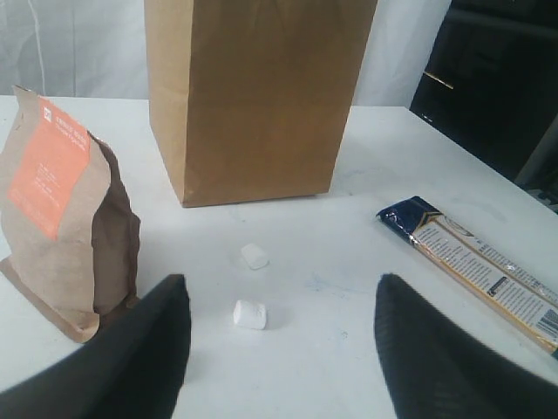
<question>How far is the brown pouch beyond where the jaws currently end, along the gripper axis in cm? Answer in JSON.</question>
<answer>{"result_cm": 17.0}</answer>
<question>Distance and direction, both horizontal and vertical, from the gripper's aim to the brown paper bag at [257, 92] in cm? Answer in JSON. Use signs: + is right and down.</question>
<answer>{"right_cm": -2.4, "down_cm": -0.7}</answer>
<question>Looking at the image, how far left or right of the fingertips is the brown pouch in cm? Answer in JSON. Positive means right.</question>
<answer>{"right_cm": -14.8}</answer>
